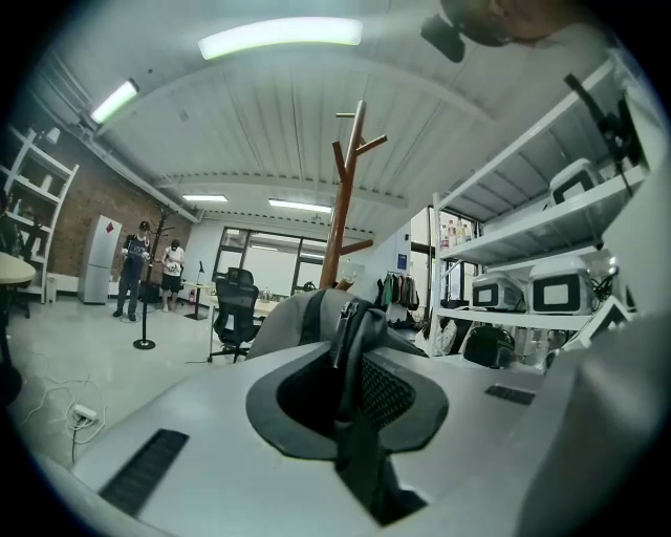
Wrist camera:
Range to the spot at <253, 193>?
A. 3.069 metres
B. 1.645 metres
A. 3.069 metres
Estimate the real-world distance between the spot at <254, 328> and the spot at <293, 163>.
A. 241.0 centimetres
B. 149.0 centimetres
A. 241.0 centimetres
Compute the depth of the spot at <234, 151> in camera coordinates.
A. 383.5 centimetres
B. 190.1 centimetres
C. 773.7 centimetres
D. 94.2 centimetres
B. 190.1 centimetres
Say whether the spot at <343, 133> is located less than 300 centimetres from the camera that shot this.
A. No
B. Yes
B. Yes
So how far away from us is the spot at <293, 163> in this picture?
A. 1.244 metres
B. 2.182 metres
B. 2.182 metres
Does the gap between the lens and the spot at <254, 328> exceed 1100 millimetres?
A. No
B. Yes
B. Yes
